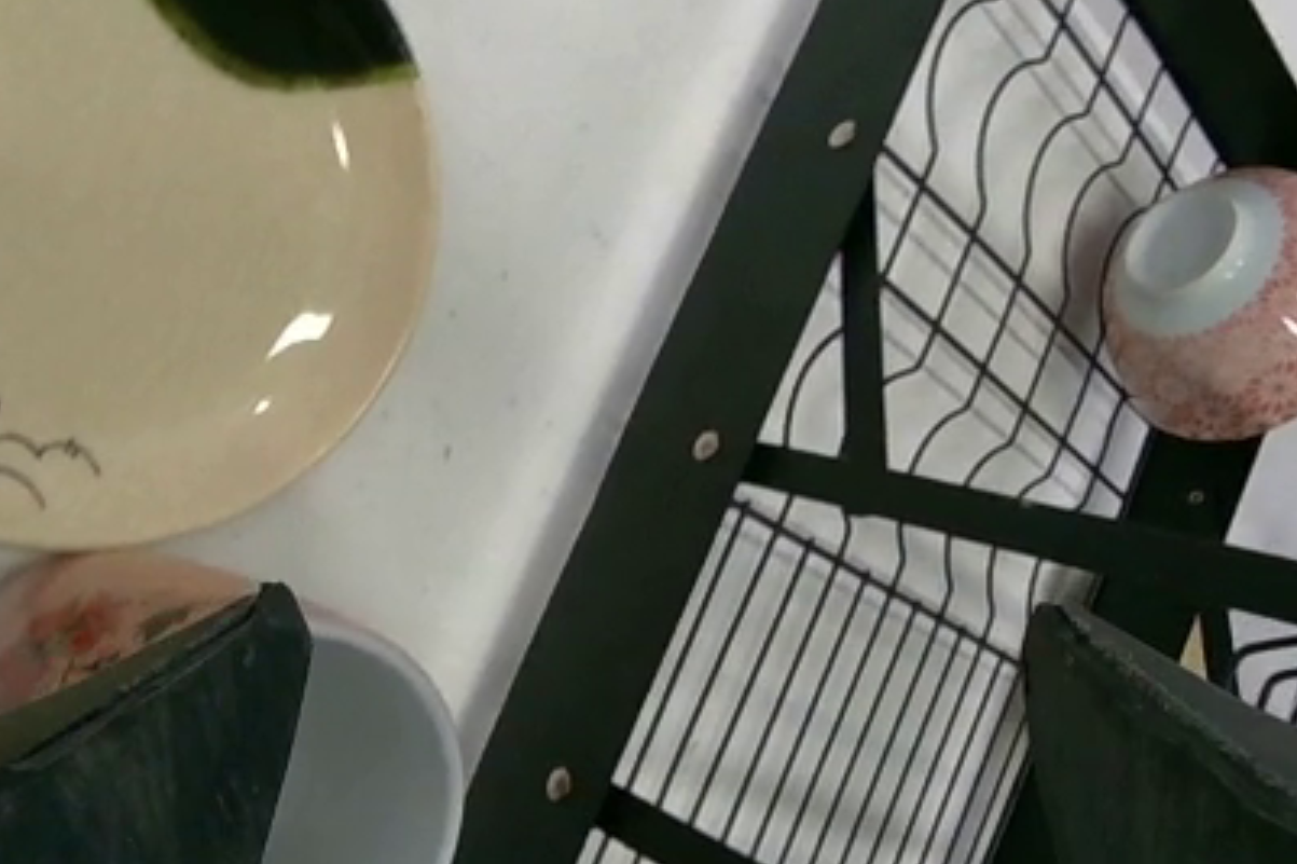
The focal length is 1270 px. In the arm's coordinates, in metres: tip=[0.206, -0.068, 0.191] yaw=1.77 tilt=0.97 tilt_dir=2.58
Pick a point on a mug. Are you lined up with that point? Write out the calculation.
Mug: pixel (360, 852)
Going straight down, the gripper lands at: (97, 405)
Error right in the picture ~ 0.012 m
Error up in the picture ~ -0.078 m
Picture right, in the arm's axes = (cos(yaw), sin(yaw)) = (cos(1.77), sin(1.77)) = (-0.198, 0.980)
Picture up, in the arm's axes = (-sin(yaw), cos(yaw)) = (-0.980, -0.198)
Move = error right * picture right + error up * picture up = 0.012 * (-0.198, 0.980) + (-0.078) * (-0.980, -0.198) = (0.074, 0.027) m
New position = tip + move = (0.206, -0.068) + (0.074, 0.027) = (0.280, -0.041) m
Distance to move = sqrt(0.074**2 + 0.027**2) = 0.079 m
Lined up (within 0.02 m)? 0.079 >= 0.02, so no
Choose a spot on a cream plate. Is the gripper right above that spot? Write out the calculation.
Cream plate: pixel (56, 169)
Going straight down, the gripper lands at: (97, 405)
Error right in the picture ~ -0.003 m
Error up in the picture ~ 0.050 m
Picture right, in the arm's axes = (cos(yaw), sin(yaw)) = (cos(1.77), sin(1.77)) = (-0.198, 0.980)
Picture up, in the arm's axes = (-sin(yaw), cos(yaw)) = (-0.980, -0.198)
Move = error right * picture right + error up * picture up = -0.003 * (-0.198, 0.980) + 0.050 * (-0.980, -0.198) = (-0.048, -0.013) m
New position = tip + move = (0.206, -0.068) + (-0.048, -0.013) = (0.158, -0.081) m
Distance to move = sqrt((-0.048)**2 + (-0.013)**2) = 0.050 m
Lined up (within 0.02 m)? 0.050 >= 0.02, so no
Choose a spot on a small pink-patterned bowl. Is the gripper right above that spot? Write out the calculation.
Small pink-patterned bowl: pixel (1250, 286)
Going straight down, the gripper lands at: (97, 405)
Error right in the picture ~ 0.376 m
Error up in the picture ~ 0.011 m
Picture right, in the arm's axes = (cos(yaw), sin(yaw)) = (cos(1.77), sin(1.77)) = (-0.198, 0.980)
Picture up, in the arm's axes = (-sin(yaw), cos(yaw)) = (-0.980, -0.198)
Move = error right * picture right + error up * picture up = 0.376 * (-0.198, 0.980) + 0.011 * (-0.980, -0.198) = (-0.085, 0.366) m
New position = tip + move = (0.206, -0.068) + (-0.085, 0.366) = (0.121, 0.298) m
Distance to move = sqrt((-0.085)**2 + 0.366**2) = 0.376 m
Lined up (within 0.02 m)? 0.376 >= 0.02, so no
